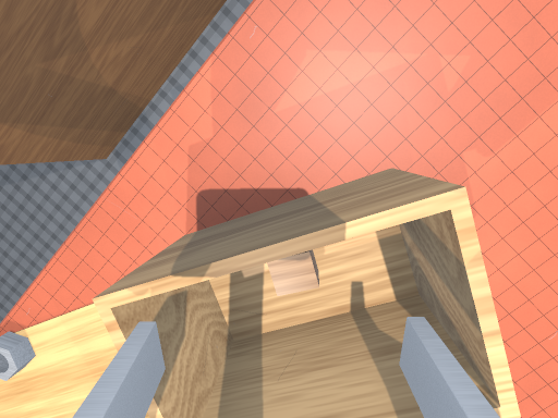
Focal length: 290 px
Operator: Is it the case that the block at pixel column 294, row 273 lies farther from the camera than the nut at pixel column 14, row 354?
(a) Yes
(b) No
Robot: b
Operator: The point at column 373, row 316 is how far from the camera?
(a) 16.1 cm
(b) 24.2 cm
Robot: a
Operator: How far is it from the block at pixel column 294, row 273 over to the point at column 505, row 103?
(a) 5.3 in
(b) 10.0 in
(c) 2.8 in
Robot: a
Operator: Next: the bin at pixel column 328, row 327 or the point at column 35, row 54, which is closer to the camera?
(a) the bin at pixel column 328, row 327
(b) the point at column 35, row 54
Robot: a
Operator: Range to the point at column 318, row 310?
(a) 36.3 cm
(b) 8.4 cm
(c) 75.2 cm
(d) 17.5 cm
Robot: d
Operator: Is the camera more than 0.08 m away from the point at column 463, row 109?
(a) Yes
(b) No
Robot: a
